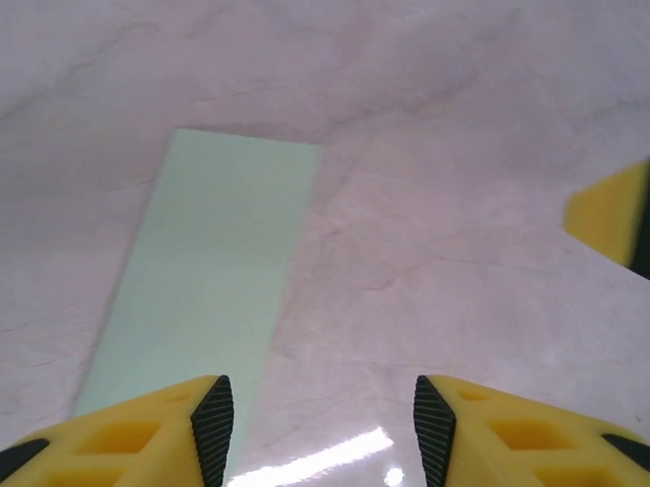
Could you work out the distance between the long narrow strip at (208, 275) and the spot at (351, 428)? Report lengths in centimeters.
13.9cm

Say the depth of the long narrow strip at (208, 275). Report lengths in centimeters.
24.8cm

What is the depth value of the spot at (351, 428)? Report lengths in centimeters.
26.6cm

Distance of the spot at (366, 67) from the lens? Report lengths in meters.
0.309m

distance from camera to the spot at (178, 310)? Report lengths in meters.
0.240m

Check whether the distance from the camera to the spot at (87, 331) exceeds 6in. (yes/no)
Yes

